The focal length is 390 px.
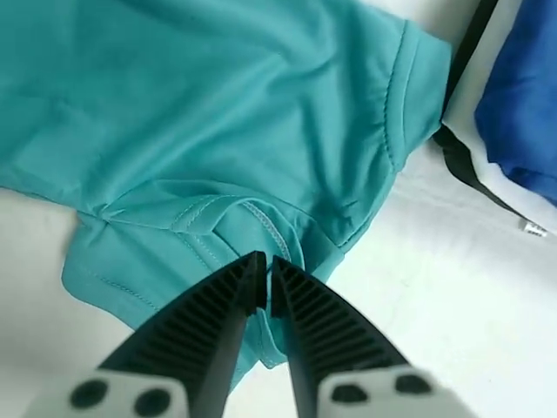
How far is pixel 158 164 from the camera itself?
20.2 centimetres

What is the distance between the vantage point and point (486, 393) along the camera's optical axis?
0.787 feet

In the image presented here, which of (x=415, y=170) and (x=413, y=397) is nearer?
(x=413, y=397)

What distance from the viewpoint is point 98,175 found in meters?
0.200

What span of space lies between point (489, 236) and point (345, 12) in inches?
5.69

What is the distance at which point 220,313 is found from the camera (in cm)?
10.2

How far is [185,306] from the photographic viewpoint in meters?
0.103

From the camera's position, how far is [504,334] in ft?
0.767

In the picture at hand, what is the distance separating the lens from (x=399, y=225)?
21.9 centimetres

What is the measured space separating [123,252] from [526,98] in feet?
0.642

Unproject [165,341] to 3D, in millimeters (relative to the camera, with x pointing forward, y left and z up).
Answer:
(90, 28, -30)

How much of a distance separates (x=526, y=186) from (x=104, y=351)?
225 millimetres

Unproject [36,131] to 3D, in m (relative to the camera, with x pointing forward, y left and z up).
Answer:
(0.197, 0.125, 0.039)

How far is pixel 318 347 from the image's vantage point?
90 mm

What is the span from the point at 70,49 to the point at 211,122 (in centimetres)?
7.8

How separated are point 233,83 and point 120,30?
60 mm

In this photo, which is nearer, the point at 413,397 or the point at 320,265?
the point at 413,397

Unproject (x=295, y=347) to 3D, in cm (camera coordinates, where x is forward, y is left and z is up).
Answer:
(9.4, -0.2, -3.3)

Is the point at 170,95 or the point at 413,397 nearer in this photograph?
the point at 413,397

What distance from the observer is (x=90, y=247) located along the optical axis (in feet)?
0.676
